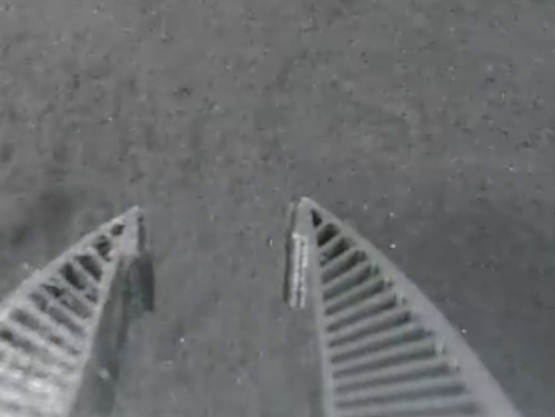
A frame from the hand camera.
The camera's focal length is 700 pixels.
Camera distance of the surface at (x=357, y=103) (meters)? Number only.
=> 0.197
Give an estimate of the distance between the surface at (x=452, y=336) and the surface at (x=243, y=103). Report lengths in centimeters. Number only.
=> 11.5
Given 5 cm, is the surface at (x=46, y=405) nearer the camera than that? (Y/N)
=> N
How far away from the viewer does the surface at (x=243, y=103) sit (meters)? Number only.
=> 0.200
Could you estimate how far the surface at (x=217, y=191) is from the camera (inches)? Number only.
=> 7.6
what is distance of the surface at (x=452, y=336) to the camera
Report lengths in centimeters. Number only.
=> 10.2
